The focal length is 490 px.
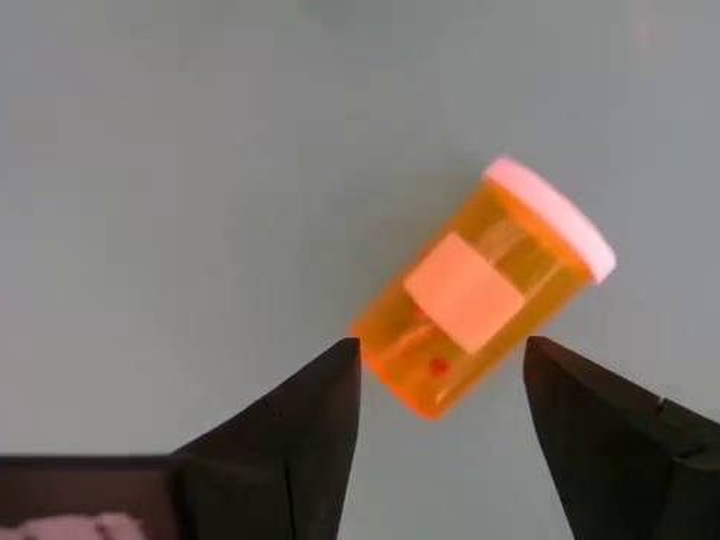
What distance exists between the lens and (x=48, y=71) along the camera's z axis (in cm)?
15.0

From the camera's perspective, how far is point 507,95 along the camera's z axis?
0.499 feet

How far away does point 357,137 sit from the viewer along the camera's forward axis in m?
0.154

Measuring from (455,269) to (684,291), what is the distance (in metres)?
0.099

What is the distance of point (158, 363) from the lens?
165mm

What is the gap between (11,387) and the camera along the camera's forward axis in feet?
0.543

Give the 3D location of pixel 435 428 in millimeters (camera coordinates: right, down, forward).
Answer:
(27, 56, 170)

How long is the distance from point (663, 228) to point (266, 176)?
0.135m

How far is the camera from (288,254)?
160 mm

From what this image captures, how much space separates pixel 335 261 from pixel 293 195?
2.5 centimetres

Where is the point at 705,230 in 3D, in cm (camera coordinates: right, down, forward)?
(12.0, -1.4, 16.0)

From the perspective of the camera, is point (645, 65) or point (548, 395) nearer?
point (548, 395)

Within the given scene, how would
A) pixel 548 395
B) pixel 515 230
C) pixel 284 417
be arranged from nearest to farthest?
1. pixel 284 417
2. pixel 548 395
3. pixel 515 230

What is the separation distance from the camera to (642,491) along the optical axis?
61 mm

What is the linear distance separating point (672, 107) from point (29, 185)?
8.11 inches

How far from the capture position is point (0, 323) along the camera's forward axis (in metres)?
0.162

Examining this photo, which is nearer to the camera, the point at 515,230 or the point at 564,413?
the point at 564,413
